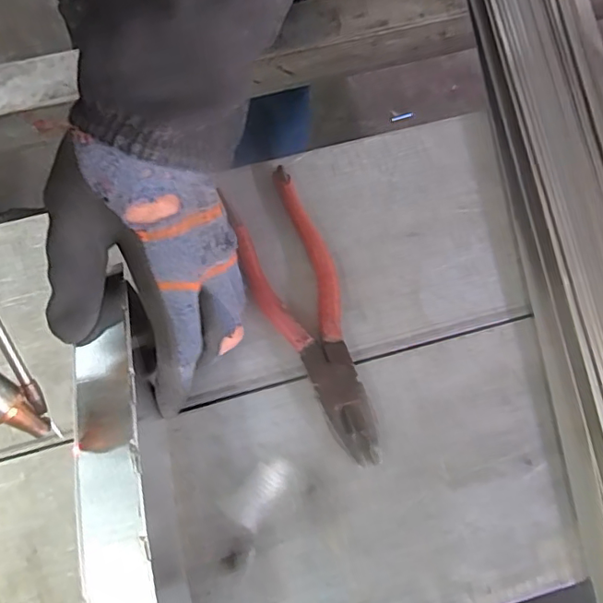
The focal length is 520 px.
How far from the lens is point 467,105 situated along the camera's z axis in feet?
3.66

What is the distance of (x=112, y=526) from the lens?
22.9cm

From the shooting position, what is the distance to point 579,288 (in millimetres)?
320

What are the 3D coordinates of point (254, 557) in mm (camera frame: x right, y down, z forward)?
(-26, 144, 290)

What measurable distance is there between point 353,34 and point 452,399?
0.40m

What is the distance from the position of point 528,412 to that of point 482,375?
0.112 feet

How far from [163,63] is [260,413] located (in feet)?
0.64

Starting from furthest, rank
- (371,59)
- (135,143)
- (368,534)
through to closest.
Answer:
(371,59) → (368,534) → (135,143)

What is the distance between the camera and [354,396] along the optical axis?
0.30 meters

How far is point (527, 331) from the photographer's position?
0.33 m

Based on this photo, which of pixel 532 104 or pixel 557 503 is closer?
pixel 557 503

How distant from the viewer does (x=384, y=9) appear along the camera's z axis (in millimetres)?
538

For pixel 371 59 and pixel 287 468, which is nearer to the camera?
pixel 287 468

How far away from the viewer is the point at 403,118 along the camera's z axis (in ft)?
3.67

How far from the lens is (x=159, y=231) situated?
0.25 metres

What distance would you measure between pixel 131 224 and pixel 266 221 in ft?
0.39

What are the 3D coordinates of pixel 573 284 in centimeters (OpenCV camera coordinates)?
(16.9, -1.1, 32.1)

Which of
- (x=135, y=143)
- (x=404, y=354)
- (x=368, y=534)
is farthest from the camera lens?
(x=404, y=354)

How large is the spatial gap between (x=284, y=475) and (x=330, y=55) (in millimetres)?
439

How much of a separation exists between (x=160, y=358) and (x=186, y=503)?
9.2cm

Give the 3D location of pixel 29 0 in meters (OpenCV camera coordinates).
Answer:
(-0.633, -0.702, 1.204)

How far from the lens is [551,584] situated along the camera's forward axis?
287 millimetres

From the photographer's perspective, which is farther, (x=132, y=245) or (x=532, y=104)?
(x=532, y=104)
